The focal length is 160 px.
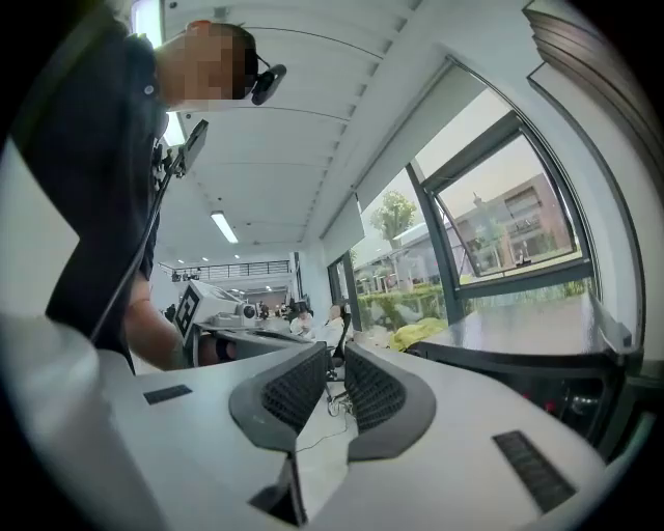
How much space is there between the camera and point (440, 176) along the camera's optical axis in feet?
3.112

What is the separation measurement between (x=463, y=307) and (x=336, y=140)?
210.7 cm

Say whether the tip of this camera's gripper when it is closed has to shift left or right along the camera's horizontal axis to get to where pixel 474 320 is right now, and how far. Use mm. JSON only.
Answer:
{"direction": "right", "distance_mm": 405}

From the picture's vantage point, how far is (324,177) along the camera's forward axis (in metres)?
2.193

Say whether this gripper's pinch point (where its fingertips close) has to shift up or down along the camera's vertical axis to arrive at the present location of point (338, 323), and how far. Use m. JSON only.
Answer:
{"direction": "down", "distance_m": 0.682}

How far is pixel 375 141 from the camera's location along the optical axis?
4.386ft

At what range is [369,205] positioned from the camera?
1754 millimetres

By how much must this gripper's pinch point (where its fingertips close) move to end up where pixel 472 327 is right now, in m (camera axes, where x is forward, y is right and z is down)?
(0.194, 0.356, 0.102)

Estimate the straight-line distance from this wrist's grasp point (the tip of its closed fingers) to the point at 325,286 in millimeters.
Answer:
3299

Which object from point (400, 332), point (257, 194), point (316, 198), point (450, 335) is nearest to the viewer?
point (450, 335)

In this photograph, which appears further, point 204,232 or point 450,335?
point 204,232

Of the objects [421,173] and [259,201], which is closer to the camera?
[421,173]

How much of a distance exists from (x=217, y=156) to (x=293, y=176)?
3.427 feet

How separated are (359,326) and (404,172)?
216.2 cm

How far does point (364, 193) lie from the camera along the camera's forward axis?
1797 mm

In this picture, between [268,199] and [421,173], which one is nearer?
[421,173]

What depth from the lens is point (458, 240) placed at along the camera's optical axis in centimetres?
101.4

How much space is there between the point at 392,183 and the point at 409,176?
333mm

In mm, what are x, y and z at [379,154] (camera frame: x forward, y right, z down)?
(1454, 499, -1209)

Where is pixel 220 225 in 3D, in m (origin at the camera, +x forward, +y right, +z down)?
(2.223, -1.860, -0.659)

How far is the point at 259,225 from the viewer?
10.437ft

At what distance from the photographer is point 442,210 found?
3.459 ft

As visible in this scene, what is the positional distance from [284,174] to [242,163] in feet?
1.966

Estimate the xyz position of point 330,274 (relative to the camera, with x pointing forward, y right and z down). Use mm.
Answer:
(3406, -59, 196)

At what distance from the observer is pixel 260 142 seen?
55.18 inches

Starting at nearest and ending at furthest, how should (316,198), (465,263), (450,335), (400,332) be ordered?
(450,335) → (465,263) → (400,332) → (316,198)

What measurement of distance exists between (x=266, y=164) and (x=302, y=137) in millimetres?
601
